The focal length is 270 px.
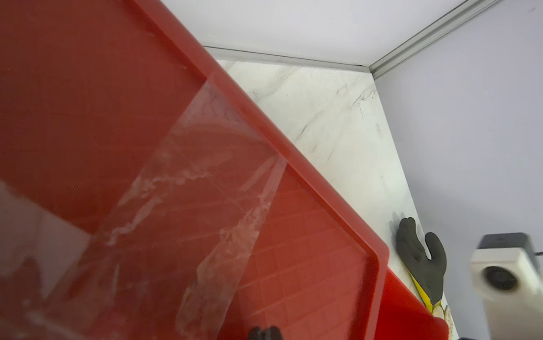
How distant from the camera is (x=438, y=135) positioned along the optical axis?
2.151ft

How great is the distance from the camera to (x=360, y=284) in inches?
5.28

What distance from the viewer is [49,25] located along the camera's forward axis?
0.08 m

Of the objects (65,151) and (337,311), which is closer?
(65,151)

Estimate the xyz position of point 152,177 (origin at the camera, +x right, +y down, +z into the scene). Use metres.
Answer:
(-0.038, 0.002, 0.087)

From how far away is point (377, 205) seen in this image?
1.842ft

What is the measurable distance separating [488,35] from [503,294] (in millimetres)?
561

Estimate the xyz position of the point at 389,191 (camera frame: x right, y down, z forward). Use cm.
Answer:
(25.8, 4.6, 60.3)

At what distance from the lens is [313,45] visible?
0.54m

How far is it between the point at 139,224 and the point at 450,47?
74.3cm

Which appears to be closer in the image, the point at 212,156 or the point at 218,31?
the point at 212,156

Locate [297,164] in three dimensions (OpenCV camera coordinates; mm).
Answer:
(12, -2, 125)

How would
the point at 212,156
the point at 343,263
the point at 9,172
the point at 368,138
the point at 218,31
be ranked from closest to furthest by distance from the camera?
the point at 9,172, the point at 212,156, the point at 343,263, the point at 218,31, the point at 368,138

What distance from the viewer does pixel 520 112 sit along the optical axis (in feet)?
1.81

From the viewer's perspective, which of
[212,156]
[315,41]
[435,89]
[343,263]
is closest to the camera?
[212,156]

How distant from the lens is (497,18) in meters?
0.56

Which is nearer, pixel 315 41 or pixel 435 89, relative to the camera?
pixel 315 41

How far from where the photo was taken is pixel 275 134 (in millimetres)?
121

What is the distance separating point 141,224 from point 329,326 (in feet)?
0.29

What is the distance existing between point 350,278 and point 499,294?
172 mm

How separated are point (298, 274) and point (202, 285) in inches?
1.67

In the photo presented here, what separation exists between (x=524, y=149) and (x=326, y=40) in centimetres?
44.2

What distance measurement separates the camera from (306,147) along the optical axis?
0.47m
